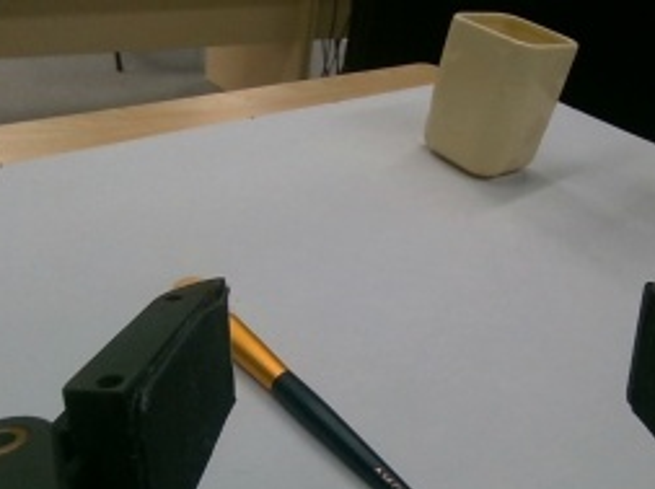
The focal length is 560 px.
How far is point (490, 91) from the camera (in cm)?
43.0
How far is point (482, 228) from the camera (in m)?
0.413
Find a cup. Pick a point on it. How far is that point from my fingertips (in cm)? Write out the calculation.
Where the fingertips would meet: at (425, 320), depth ≈ 11.2 cm
Cup: at (506, 58), depth ≈ 41.3 cm
Forward = object depth - fingertip depth = 41.3 - 11.2 = 30.1 cm
Right of the fingertips ≈ 8.6 cm
Down from the fingertips ≈ -18.8 cm
Distance = √(forward² + right² + down²) = √(30.1² + 8.6² + (-18.8)²) = 36.5 cm
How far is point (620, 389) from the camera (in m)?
0.305
